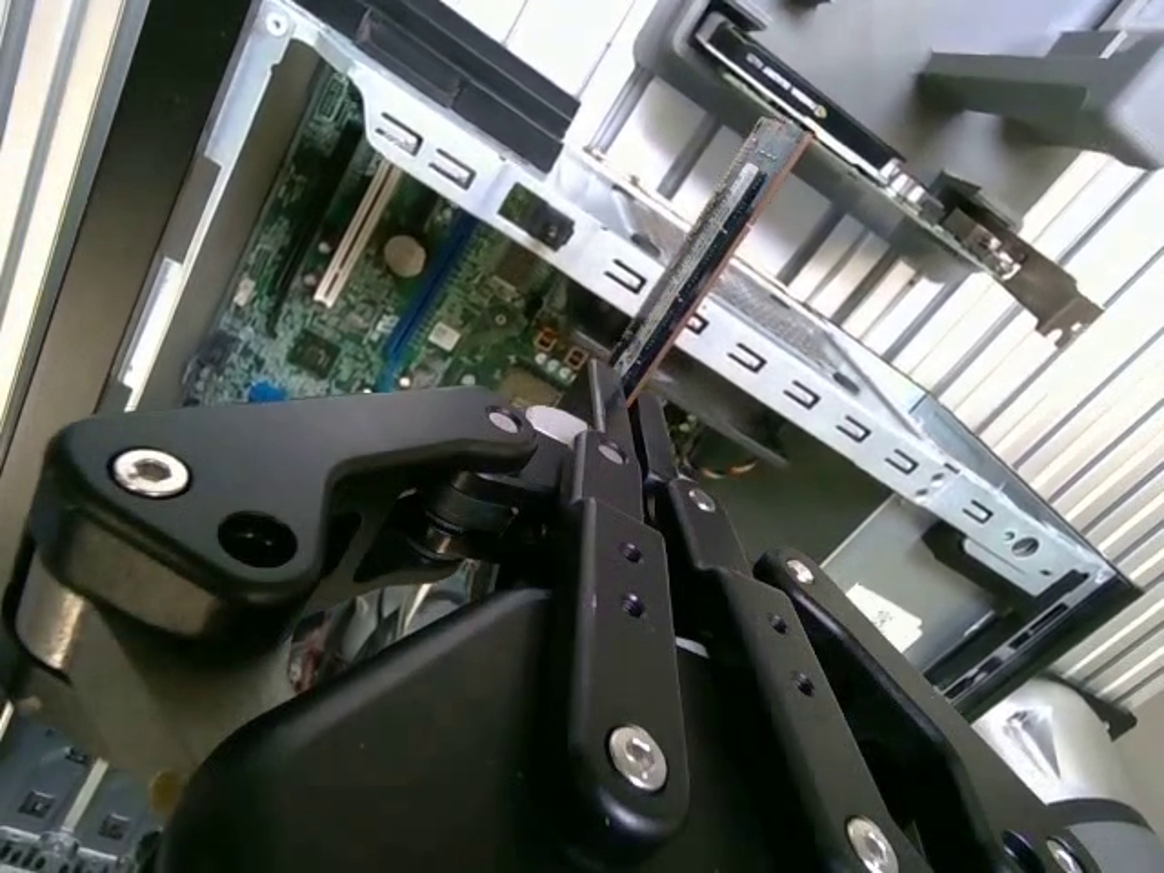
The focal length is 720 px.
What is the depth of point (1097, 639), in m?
0.503
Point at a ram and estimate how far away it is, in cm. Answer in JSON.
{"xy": [721, 235], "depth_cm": 13.5}
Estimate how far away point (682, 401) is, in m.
0.234
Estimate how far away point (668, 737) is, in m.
0.067
